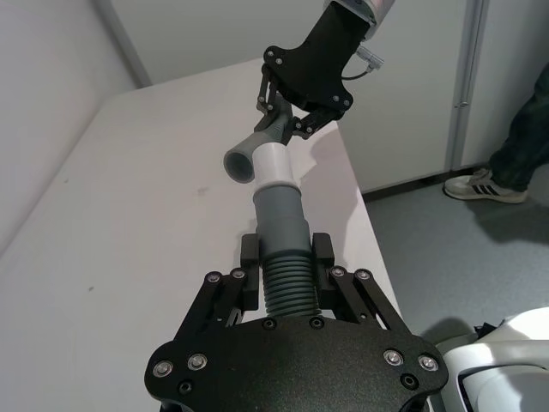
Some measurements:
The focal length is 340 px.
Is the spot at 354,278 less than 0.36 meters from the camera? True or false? true
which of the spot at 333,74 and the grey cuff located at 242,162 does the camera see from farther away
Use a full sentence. Of the pair the spot at 333,74 and the grey cuff located at 242,162, the one farther out is the spot at 333,74.
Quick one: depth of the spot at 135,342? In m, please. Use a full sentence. In camera coordinates, the spot at 135,342 has a depth of 0.318 meters.
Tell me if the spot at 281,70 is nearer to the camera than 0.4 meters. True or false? true
